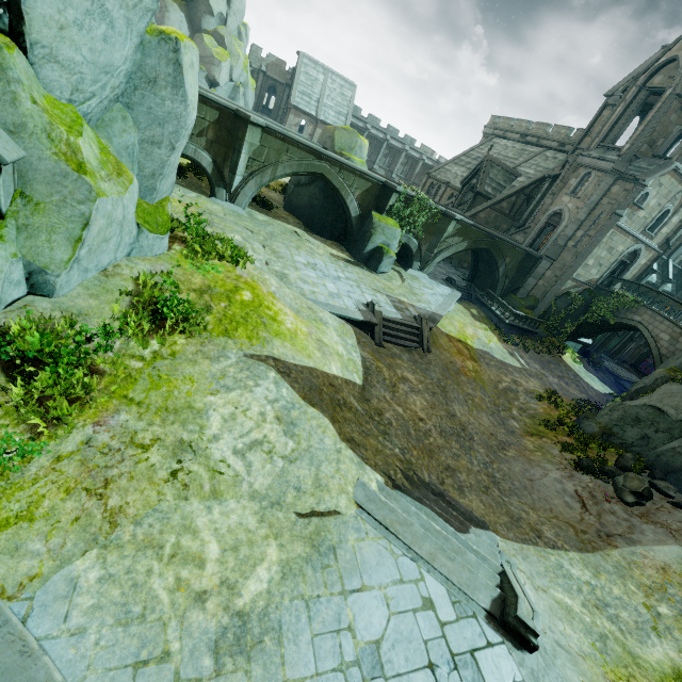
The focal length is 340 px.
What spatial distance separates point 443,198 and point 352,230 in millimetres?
22648

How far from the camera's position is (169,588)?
4.95 meters

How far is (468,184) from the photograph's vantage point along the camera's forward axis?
1359 inches

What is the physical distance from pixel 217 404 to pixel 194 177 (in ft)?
65.1

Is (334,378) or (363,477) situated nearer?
(363,477)

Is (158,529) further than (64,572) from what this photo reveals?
Yes

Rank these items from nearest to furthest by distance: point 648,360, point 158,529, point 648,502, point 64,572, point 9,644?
point 9,644 → point 64,572 → point 158,529 → point 648,502 → point 648,360

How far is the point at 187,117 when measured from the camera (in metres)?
9.27

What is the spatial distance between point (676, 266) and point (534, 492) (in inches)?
1445

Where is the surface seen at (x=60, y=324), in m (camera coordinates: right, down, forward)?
(-5.56, -0.33, 6.75)

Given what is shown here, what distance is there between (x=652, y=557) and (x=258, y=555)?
11997 mm

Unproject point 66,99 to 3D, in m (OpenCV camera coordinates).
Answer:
(-5.73, -5.04, 7.12)

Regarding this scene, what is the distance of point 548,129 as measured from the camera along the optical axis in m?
36.3

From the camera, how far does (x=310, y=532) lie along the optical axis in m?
6.49

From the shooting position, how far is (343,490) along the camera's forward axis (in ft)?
24.4

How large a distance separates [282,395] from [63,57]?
8.17 meters

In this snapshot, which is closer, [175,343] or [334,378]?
[175,343]

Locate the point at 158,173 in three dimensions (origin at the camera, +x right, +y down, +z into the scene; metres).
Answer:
(-5.20, -4.78, 9.71)

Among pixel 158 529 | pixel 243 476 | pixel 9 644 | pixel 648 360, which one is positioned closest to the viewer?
pixel 9 644

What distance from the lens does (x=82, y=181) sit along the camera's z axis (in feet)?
22.5

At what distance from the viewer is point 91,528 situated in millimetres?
5059

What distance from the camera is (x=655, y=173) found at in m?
23.7

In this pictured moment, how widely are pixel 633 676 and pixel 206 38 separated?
54.5 meters
